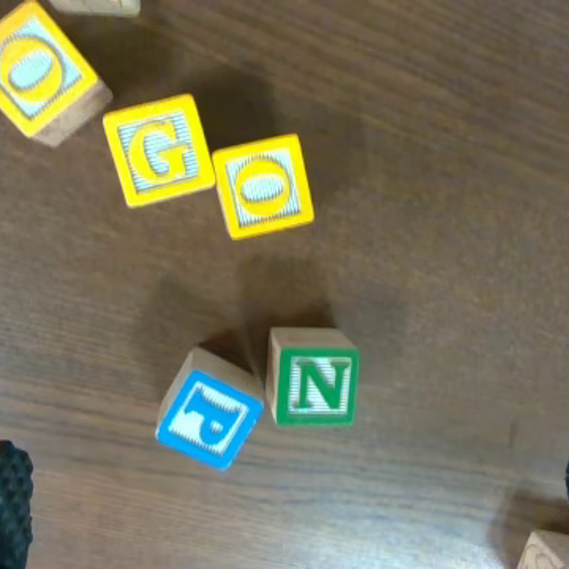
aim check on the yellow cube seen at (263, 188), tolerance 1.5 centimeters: no
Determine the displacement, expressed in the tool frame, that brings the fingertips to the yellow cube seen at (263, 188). 0.6 centimeters to the left, 2.5 centimeters up and 10.1 centimeters forward
